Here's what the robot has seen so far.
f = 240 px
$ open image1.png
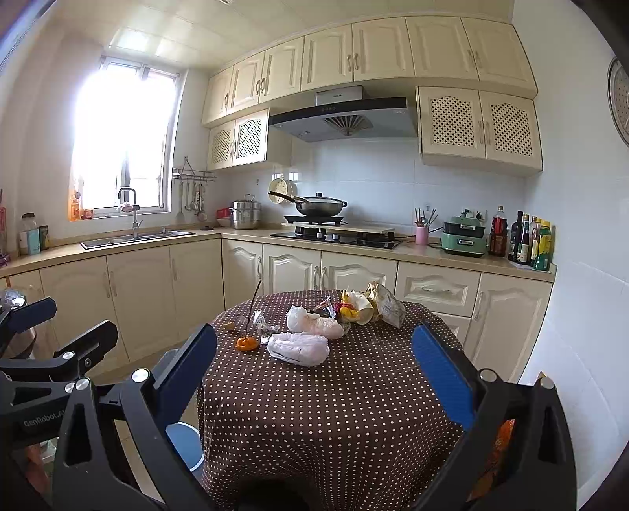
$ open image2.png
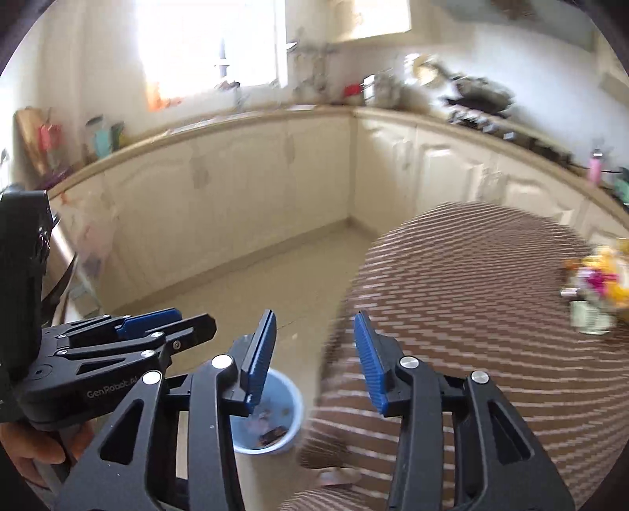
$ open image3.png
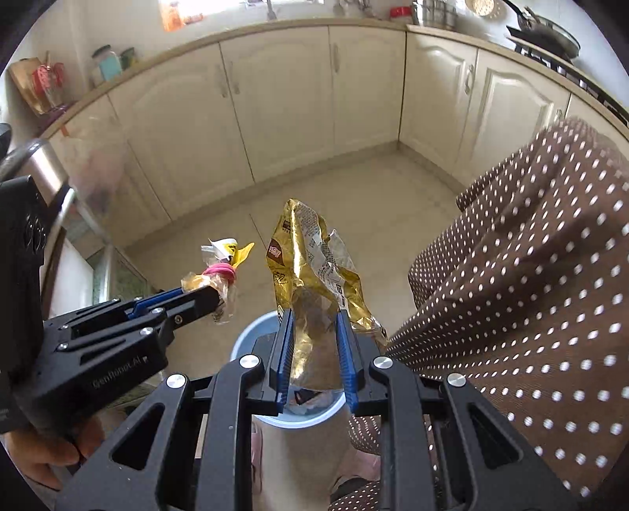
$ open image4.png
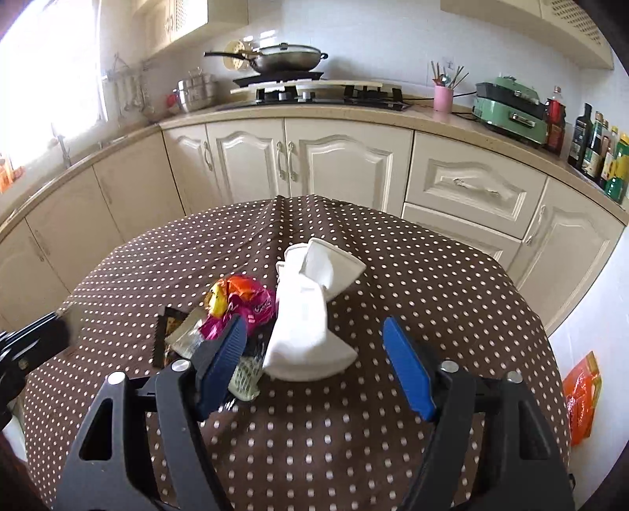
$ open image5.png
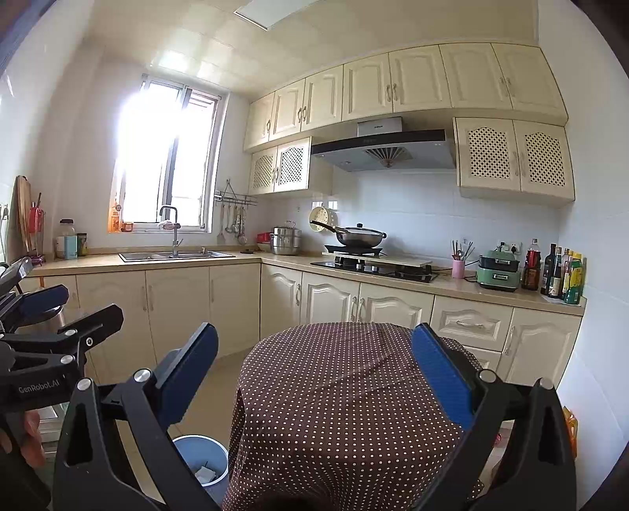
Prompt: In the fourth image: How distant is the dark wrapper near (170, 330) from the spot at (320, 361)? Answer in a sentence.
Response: Measured in 3D, the distance from the spot at (320, 361) to the dark wrapper near (170, 330) is 12.1 centimeters.

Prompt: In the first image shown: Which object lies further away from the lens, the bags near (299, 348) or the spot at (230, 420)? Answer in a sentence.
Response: Between the spot at (230, 420) and the bags near (299, 348), the one that lies farther from the camera is the bags near (299, 348).

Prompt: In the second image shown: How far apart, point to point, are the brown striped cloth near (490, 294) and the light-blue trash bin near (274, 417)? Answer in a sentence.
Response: The straight-line distance between the brown striped cloth near (490, 294) and the light-blue trash bin near (274, 417) is 72.4 centimeters.

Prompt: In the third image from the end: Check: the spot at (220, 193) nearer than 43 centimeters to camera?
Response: No

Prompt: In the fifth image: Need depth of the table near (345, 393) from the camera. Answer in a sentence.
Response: The depth of the table near (345, 393) is 39.1 centimeters.

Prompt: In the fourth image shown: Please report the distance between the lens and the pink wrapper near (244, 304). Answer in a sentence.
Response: The camera sees the pink wrapper near (244, 304) at a depth of 15.5 centimeters.

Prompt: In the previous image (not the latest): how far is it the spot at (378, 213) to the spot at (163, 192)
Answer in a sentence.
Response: Measured in 3D, the distance from the spot at (378, 213) to the spot at (163, 192) is 128.1 centimeters.

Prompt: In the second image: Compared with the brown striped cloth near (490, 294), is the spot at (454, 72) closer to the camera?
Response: No

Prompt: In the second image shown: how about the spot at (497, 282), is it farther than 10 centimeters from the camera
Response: Yes

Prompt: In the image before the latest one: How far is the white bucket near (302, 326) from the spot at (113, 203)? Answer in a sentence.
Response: The spot at (113, 203) lies at a distance from the white bucket near (302, 326) of about 126.4 centimeters.

